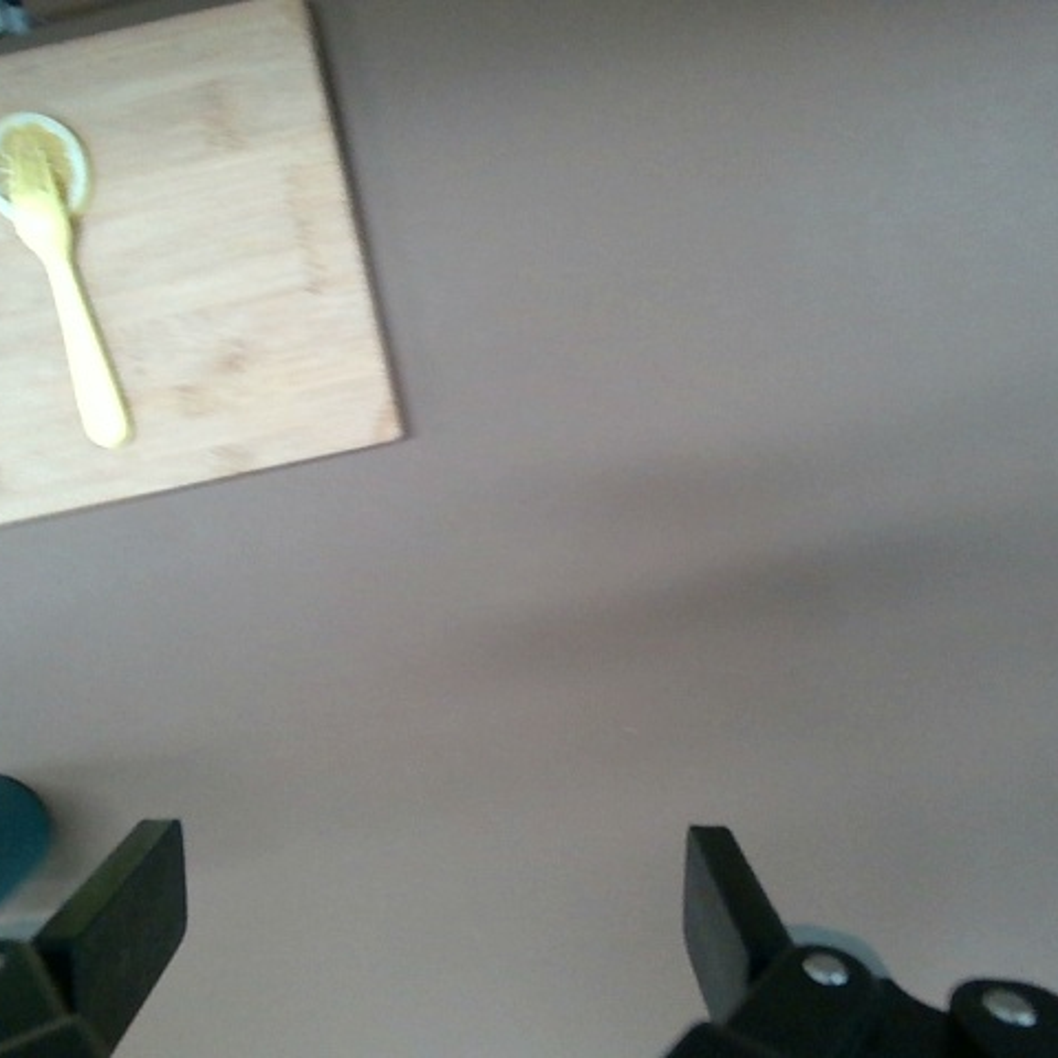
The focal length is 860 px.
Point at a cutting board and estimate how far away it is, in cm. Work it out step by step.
Pixel: (98, 307)
Edges: (21, 48), (118, 499)
Span in pixels = sqrt((118 - 21)**2 + (499 - 48)**2) = 461 px
Actual span ~ 24.4 cm
Distance = focal length * actual span / span in pixels = 860 * 24.4 / 461 = 45.5 cm
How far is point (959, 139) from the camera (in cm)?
46.5
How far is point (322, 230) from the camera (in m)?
0.463
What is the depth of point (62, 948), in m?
0.112
